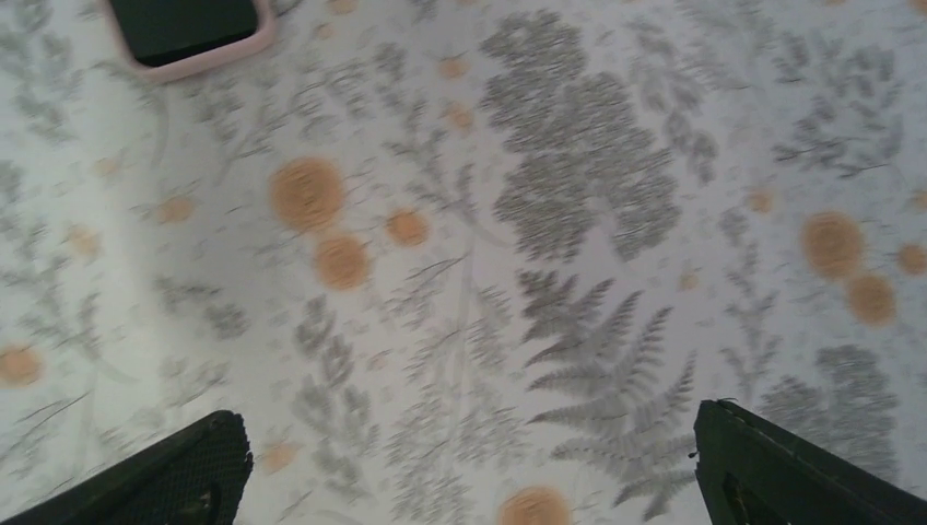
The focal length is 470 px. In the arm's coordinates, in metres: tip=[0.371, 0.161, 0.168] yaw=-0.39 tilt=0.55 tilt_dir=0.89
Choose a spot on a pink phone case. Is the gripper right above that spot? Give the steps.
Pink phone case: at (233, 51)
Going straight down, the gripper lands at: (429, 354)
Gap right in the picture ~ -0.103 m
Gap up in the picture ~ 0.158 m
Picture right, in the arm's axes = (cos(yaw), sin(yaw)) = (cos(-0.39), sin(-0.39)) = (0.925, -0.380)
Picture up, in the arm's axes = (-sin(yaw), cos(yaw)) = (0.380, 0.925)
Move = gap right * picture right + gap up * picture up = -0.103 * (0.925, -0.380) + 0.158 * (0.380, 0.925) = (-0.035, 0.185) m
Goal = tip + move = (0.371, 0.161) + (-0.035, 0.185) = (0.336, 0.346) m
Length of the move = sqrt((-0.035)**2 + 0.185**2) = 0.188 m
Lined up (within 0.02 m)? 0.188 >= 0.02, so no
